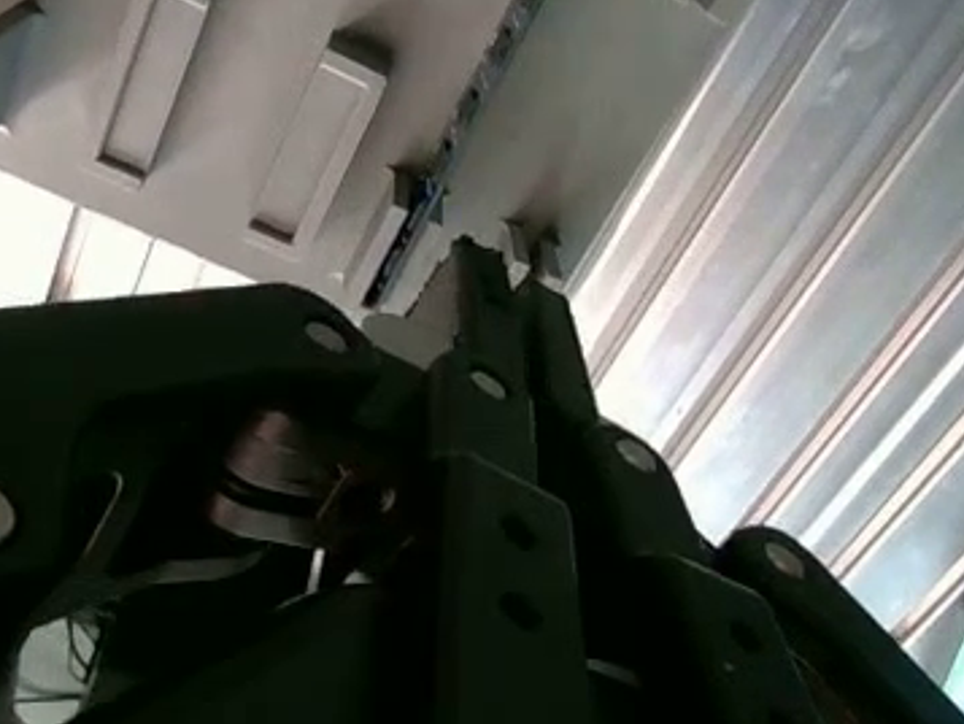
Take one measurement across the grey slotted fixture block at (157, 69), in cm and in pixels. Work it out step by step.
True size ~ 1.7 cm
Edge pixels: (113, 55), (183, 78)
Apparent size = sqrt((183 - 113)**2 + (78 - 55)**2) = 74 px
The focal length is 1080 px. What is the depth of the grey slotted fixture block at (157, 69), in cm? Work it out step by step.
Distance from the camera = focal length * true size / apparent size = 1080 * 1.7 / 74 = 24.8 cm
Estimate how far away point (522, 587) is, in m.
0.089
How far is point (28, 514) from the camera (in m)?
0.077
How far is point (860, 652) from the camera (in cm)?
11.3
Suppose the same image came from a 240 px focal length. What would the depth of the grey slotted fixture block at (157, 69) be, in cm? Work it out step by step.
Distance from the camera = focal length * true size / apparent size = 240 * 1.7 / 74 = 5.5 cm
